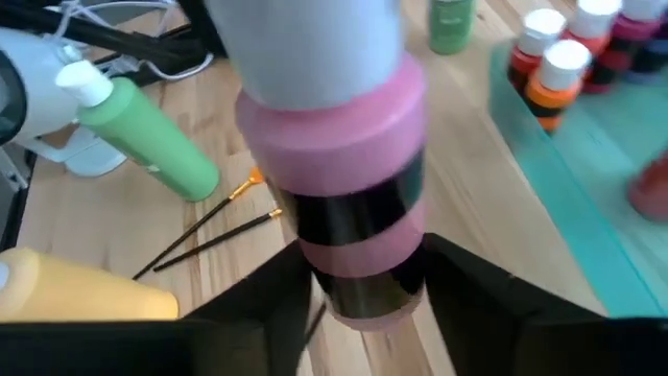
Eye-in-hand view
Which is closer, the pink paint bottle at (637,25) or the red bottle at (648,189), to the gripper fingertips? -> Nearer: the red bottle
What's the planar correction from the current tool axis to the cap at (81,79), in millimetres? -> Jog 198 mm to the left and 44 mm up.
Horizontal alignment with the green tray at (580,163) requires moving which way, left or right? -> It's right for the green tray.
